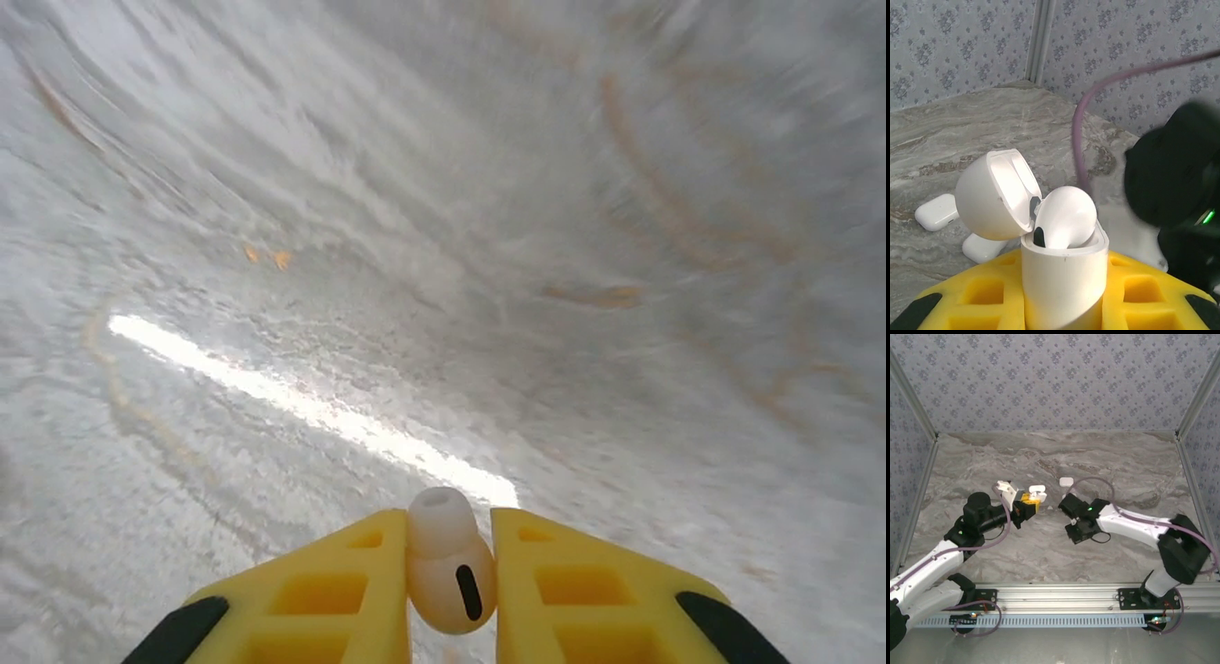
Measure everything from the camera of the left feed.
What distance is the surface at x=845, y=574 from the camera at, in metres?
0.146 m
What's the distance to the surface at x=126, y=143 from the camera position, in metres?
0.129 m
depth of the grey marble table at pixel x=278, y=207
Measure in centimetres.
13.1 cm
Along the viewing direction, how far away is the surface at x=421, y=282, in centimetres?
13.4 cm
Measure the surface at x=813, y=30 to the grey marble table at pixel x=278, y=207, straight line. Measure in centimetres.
12.7 cm
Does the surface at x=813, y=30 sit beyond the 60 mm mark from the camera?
yes
